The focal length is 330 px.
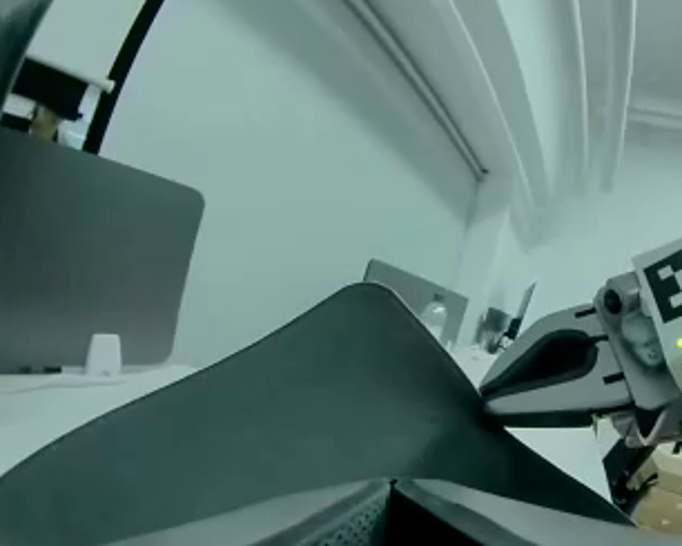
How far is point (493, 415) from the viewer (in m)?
0.21

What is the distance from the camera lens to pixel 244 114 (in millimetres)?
766

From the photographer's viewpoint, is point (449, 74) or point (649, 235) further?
point (649, 235)

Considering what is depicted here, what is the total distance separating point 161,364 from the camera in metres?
0.44

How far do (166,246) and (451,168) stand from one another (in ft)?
4.95

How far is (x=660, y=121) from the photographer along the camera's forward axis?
1.87 meters

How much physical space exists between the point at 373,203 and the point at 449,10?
710 millimetres

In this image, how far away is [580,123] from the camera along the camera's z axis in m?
1.41

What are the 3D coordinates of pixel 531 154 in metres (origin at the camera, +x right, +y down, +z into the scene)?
(1.152, -0.765, 1.853)

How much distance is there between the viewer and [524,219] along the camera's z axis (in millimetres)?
2248

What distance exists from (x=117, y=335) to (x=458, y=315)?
120.1cm

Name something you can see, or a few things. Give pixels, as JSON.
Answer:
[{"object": "mat", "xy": [252, 417]}]

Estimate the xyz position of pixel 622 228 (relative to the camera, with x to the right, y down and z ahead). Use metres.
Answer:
(2.158, -0.412, 2.089)

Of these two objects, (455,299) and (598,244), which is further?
(598,244)

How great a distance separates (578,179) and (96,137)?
8.507 ft

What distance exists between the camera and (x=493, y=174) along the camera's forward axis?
1880mm

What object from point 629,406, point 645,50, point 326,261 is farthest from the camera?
point 645,50

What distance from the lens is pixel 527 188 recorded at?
2176 mm
